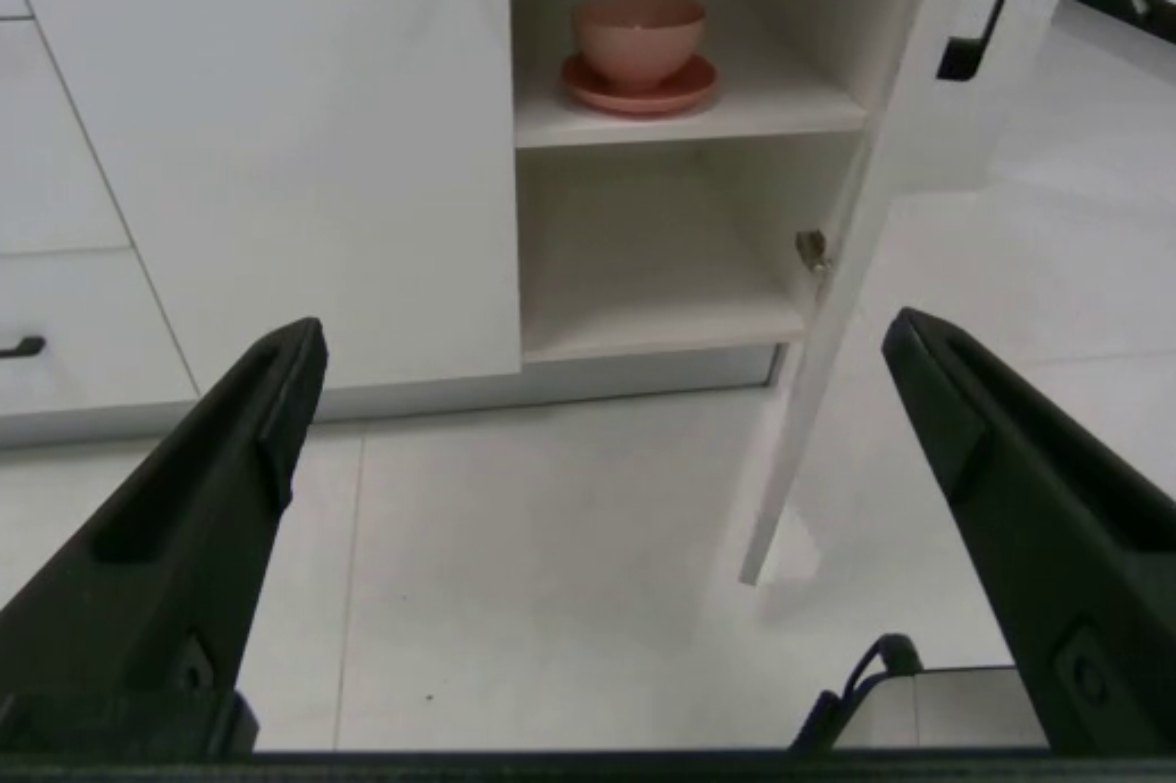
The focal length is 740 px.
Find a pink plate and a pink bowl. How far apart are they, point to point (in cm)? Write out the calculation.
Pink plate: at (684, 89), depth ≈ 77.3 cm
Pink bowl: at (639, 30), depth ≈ 72.9 cm
Offset in the image plane ≈ 6.7 cm
Depth offset = 77.3 − 72.9 = 4.4 cm
Distance = √(offset in the image plane² + depth offset²) = √(6.7² + 4.4²) = 8.0 cm
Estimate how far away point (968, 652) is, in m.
0.76
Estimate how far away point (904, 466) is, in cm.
93.8
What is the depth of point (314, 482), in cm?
91.3
